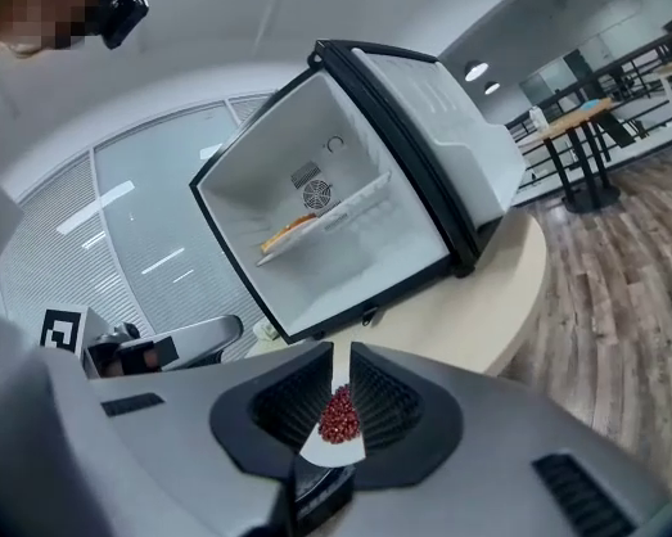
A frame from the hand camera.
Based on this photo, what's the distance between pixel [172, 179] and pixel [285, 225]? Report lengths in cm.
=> 106.1
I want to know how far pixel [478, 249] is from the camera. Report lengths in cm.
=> 26.1
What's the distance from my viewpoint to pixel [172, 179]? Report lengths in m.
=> 0.961
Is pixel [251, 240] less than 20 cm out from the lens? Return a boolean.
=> False
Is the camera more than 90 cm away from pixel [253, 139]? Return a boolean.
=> False
